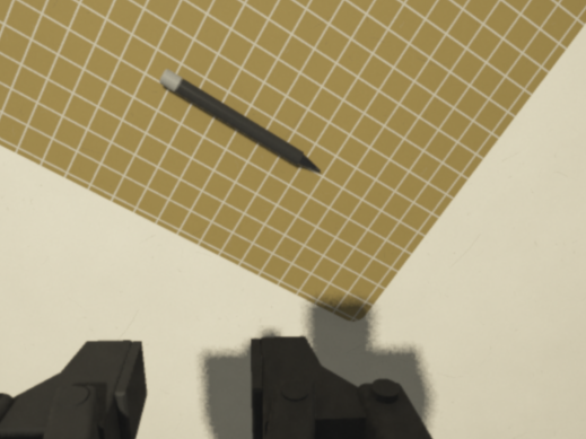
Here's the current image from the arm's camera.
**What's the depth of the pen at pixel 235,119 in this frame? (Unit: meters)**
0.311m.

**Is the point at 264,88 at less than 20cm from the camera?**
No.

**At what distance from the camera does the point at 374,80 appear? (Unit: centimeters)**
32.1cm.

